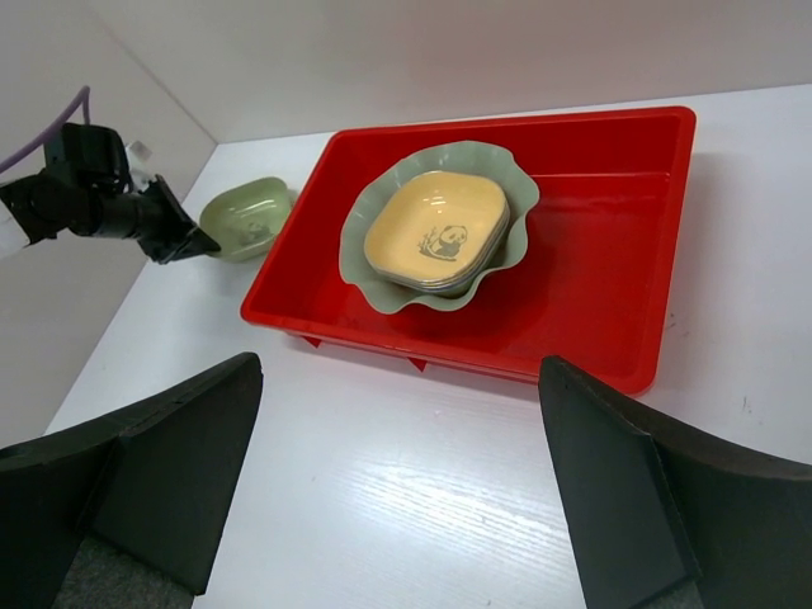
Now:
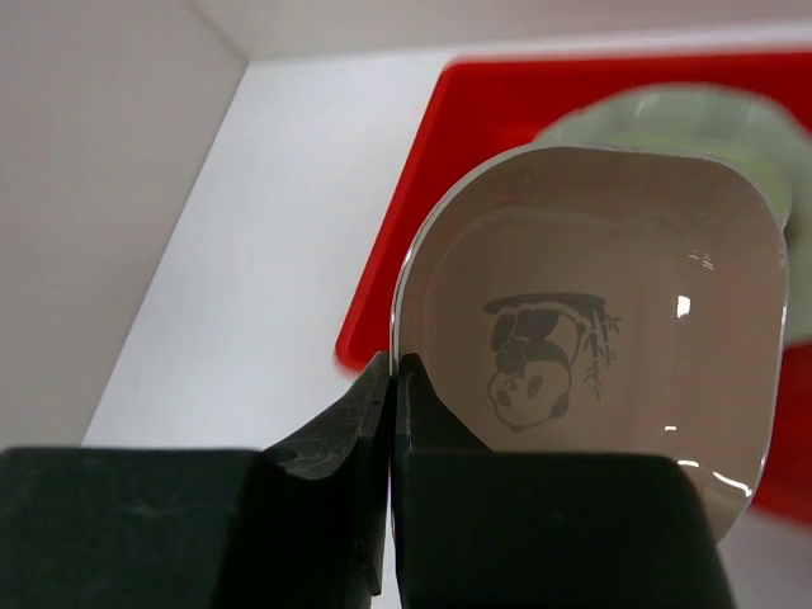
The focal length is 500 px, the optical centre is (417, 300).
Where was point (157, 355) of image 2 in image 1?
[124, 349]
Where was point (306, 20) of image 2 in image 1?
[255, 113]
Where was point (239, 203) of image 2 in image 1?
hidden
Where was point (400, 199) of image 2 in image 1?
[293, 216]
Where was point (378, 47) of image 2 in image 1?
[305, 130]
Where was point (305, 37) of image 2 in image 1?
[255, 124]
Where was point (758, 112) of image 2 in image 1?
[498, 153]
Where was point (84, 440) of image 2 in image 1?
[57, 417]
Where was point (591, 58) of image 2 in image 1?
[413, 127]
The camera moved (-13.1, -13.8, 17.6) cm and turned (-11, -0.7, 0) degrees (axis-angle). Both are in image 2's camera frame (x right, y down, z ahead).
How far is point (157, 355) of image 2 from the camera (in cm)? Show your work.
In image 1: (124, 349)
Lens distortion: small
Corrected for the turn = (124, 349) rotated by (11, 0.7, 0) degrees = (132, 253)
Shift in y = 253 − 355 = -102 px
Pixels from centre = 253 − 300 = -47 px
Depth = (focal length × move down − pixels from centre × move ahead) / shift = (500 × (-13.8) − (-47) × 17.6) / (-102) = (-6900 − (-827.2)) / (-102) = -6072.8 / (-102) = 59.5 cm
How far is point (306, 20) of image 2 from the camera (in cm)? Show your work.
In image 1: (255, 113)
Lens distortion: small
Corrected for the turn = (255, 113) rotated by (11, 0.7, 0) degrees = (246, -5)
Shift in x = 246 − 306 = -60 px
Pixels from centre = 246 − 417 = -171 px
Depth = (focal length × move right − pixels from centre × move ahead) / shift = (500 × (-13.1) − (-171) × 17.6) / (-60) = (-6550 − (-3009.6)) / (-60) = -3540.4 / (-60) = 59.0 cm
